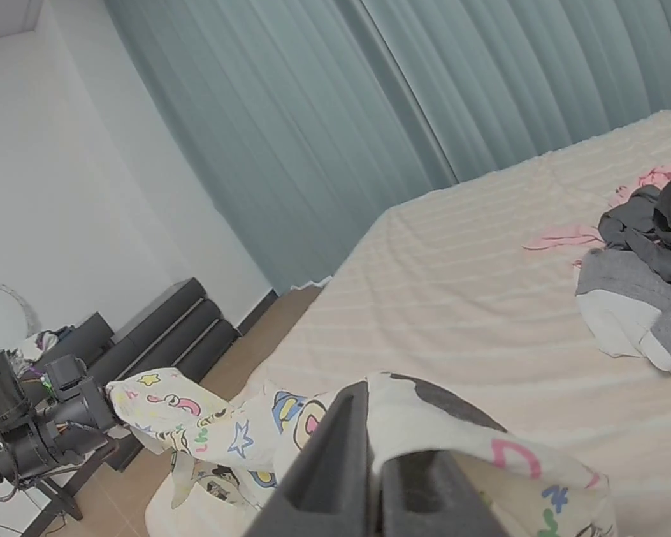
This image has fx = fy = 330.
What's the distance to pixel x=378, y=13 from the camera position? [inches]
It's roughly 46.6 inches from the lens.
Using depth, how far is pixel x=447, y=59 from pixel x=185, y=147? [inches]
My estimate is 73.7 inches.
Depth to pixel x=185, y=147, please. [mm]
I'd say 2182 millimeters.
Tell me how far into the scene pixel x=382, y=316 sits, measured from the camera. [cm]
Close to 81.6 centimeters.
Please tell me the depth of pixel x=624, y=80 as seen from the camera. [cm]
Looks like 89.7 centimeters.
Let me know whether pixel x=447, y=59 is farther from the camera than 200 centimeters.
No.
